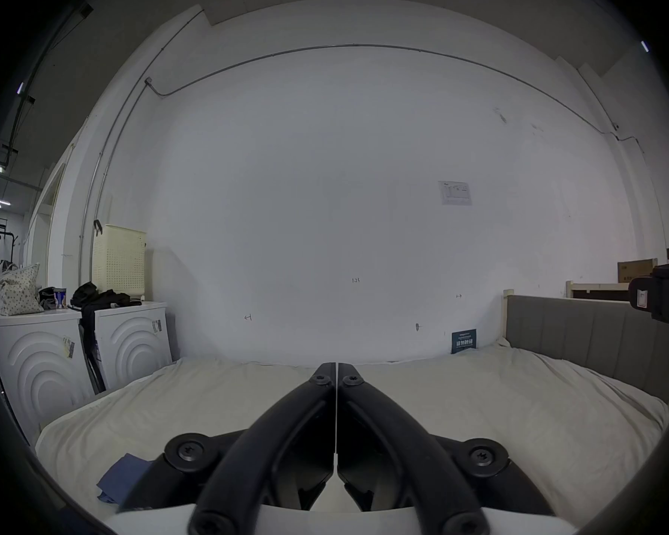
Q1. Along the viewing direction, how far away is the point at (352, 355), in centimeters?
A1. 112.5cm

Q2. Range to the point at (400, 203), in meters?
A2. 1.172m

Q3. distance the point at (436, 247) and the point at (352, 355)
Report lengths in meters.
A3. 0.789m

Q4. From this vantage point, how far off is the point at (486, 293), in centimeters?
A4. 109.7cm

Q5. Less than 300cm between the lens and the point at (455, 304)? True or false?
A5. True

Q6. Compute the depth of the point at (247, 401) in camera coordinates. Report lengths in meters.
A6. 0.658m

